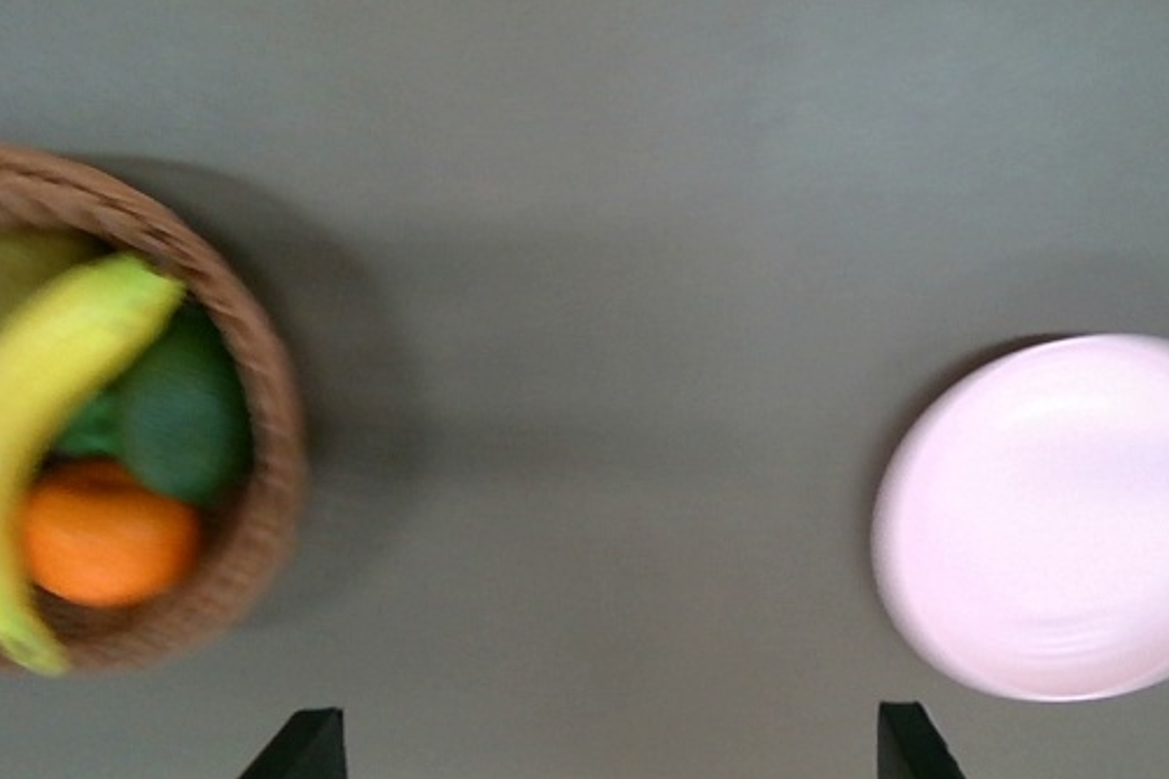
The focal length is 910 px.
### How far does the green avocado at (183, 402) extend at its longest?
Around 8.6cm, longest side.

